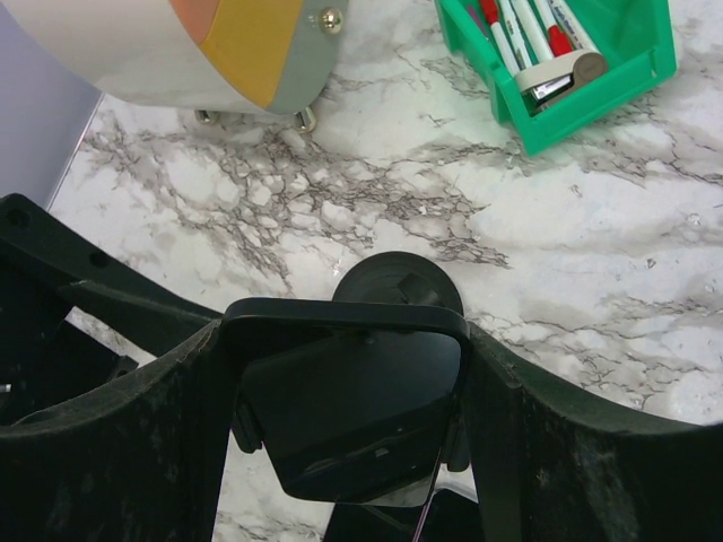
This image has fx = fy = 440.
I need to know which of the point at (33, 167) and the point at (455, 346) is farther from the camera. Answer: point at (33, 167)
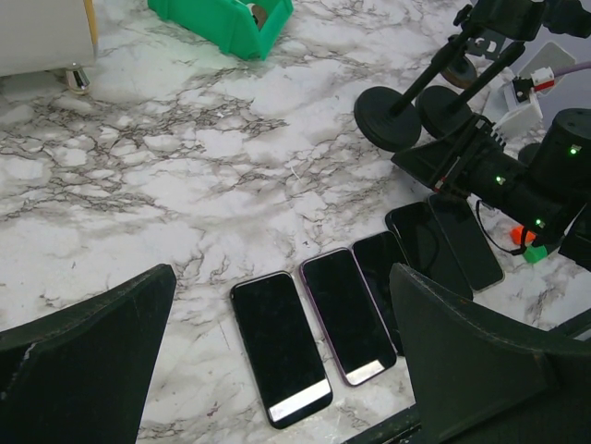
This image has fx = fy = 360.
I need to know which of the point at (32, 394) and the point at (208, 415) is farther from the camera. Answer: point at (208, 415)
